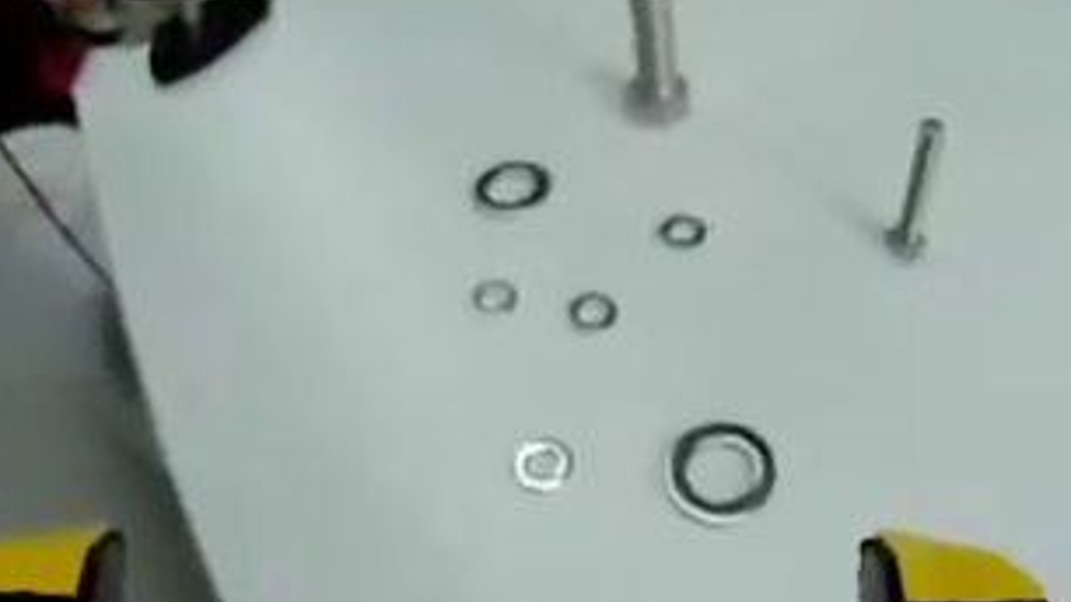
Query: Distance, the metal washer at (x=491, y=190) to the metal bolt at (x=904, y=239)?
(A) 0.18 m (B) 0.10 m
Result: (A)
